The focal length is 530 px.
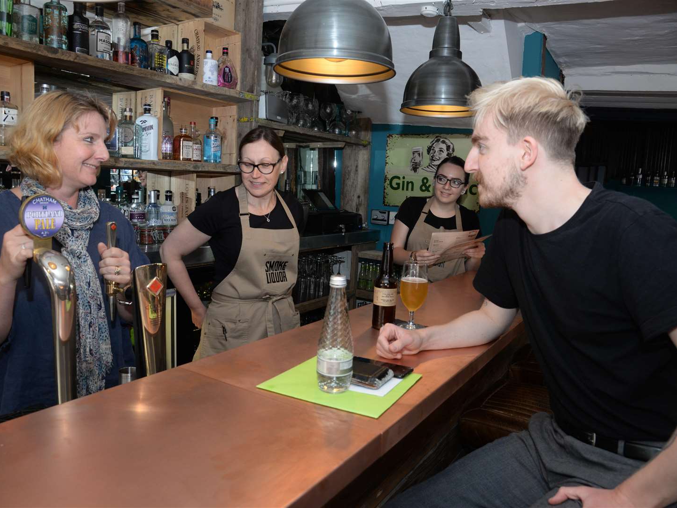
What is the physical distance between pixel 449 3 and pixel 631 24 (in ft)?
6.76

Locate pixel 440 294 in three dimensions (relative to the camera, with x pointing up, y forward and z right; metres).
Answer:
(-0.20, 2.56, 0.49)

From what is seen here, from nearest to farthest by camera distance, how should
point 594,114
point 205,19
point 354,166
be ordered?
point 205,19 → point 354,166 → point 594,114

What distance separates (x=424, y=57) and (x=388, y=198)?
5.61 feet

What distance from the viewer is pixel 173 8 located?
334 centimetres

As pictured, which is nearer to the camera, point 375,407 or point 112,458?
point 112,458

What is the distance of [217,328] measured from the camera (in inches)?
102

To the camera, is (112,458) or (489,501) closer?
(112,458)

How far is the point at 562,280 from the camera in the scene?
4.65 ft

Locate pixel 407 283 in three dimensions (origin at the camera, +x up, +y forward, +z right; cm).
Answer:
(-10, 183, 24)

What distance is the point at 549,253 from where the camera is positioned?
144cm

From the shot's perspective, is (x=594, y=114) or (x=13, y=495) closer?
(x=13, y=495)

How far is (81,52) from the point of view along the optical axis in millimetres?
2763

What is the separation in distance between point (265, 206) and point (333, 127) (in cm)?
277

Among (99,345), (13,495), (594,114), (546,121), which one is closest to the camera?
(13,495)

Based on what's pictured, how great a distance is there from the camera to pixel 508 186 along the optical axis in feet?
4.91

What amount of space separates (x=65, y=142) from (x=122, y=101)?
1829mm

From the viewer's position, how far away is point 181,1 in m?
3.29

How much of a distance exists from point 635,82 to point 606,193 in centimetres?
435

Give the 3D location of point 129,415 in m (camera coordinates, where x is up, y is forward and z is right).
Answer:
(-0.34, 1.10, -0.44)

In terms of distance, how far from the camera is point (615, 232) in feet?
4.27

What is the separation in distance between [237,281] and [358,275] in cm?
281

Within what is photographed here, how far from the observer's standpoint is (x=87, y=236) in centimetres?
190
